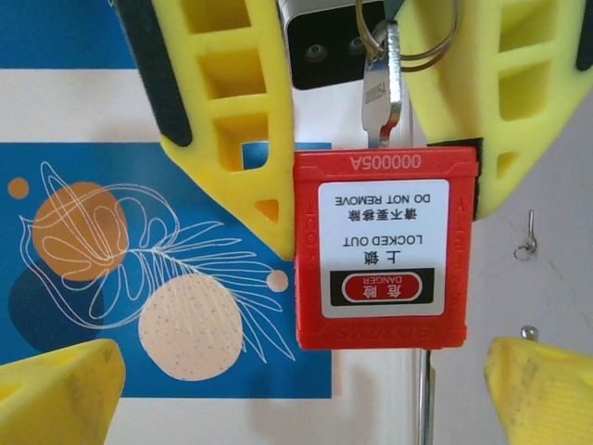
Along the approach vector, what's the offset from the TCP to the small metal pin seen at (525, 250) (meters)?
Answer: Approx. 0.185 meters
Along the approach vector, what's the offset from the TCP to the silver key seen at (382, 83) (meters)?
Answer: Approx. 0.013 meters
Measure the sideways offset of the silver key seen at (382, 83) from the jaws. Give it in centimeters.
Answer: Right 1.6 centimeters
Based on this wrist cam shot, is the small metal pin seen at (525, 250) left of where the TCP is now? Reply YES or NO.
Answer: NO
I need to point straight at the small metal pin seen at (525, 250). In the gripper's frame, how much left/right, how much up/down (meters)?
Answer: Right 0.182 meters; down 0.076 meters
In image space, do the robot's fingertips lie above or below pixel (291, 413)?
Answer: Above
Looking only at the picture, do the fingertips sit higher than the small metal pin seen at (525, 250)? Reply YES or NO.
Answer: NO
